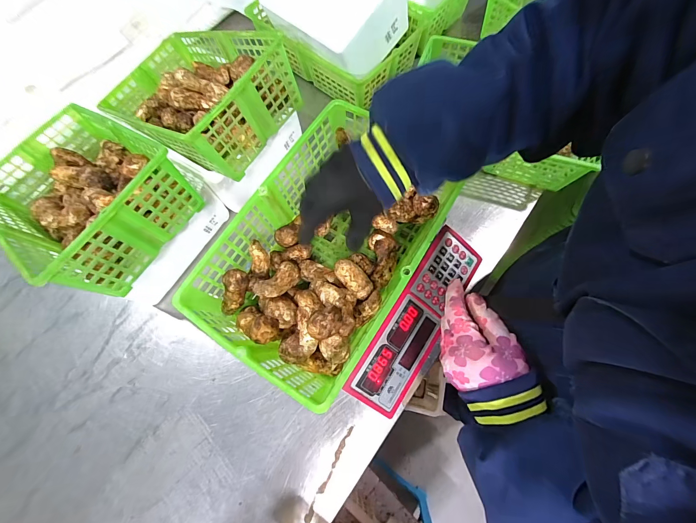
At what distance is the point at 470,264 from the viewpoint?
0.495m

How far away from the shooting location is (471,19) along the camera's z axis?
2.290 ft

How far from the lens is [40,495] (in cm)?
46.7

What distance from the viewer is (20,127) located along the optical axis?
58.4cm

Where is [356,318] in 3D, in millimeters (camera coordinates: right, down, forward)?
(11, 72, 382)

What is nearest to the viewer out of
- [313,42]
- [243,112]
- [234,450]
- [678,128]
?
[678,128]

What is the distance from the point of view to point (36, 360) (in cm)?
52.5

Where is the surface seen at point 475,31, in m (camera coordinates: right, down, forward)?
(0.295, -0.533, 0.693)

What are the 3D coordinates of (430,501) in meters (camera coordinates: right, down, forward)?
(0.279, 0.811, 1.012)

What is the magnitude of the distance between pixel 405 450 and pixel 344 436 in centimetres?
79.7

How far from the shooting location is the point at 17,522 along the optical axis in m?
0.455

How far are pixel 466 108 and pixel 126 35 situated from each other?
79.0cm

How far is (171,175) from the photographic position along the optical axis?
397 mm

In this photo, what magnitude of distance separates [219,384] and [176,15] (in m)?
0.827

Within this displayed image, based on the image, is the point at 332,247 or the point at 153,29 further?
the point at 153,29

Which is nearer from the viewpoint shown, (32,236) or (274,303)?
(274,303)

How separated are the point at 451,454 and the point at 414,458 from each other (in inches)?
5.55

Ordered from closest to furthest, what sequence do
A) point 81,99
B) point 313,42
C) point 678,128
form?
point 678,128 → point 313,42 → point 81,99

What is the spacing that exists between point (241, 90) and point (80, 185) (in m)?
0.303

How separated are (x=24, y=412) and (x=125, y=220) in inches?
16.72

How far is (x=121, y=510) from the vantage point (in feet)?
1.483

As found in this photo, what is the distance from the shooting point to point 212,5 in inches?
28.53
